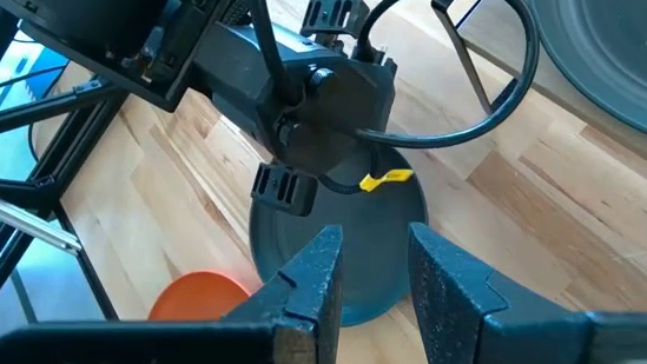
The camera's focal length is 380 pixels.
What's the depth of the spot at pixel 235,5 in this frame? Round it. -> Measured from the camera, the spot at pixel 235,5 is 0.19 metres away.
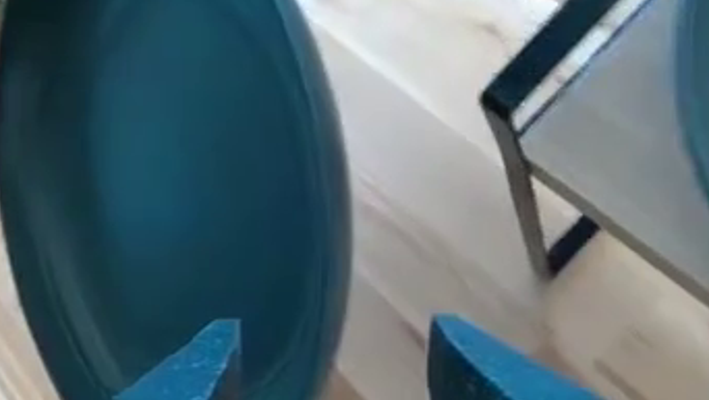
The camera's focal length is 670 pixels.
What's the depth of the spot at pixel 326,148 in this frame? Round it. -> Measured from the camera, the spot at pixel 326,148 is 0.16 metres away.
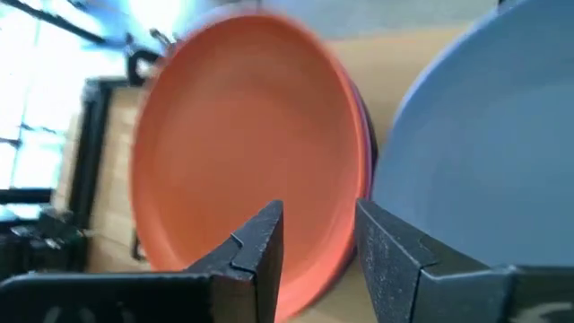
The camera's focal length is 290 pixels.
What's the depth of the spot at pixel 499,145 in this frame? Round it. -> Measured from the camera, the spot at pixel 499,145 is 0.14 metres away.
